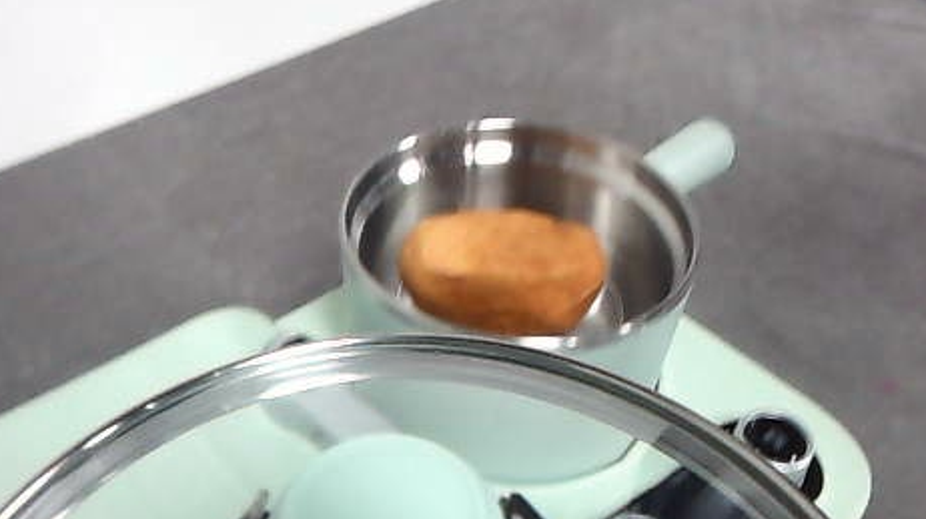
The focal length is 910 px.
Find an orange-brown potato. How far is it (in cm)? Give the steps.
Position in the image: (498, 271)
Edge pixels: (399, 271), (606, 271)
Span in the image = 606 - 399 = 207 px
True span ~ 9.2 cm
Distance from the camera = focal length * true span / span in the image = 910 * 9.2 / 207 = 40.4 cm
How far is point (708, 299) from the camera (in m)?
0.570
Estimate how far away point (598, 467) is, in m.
0.404
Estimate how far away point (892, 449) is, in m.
0.484
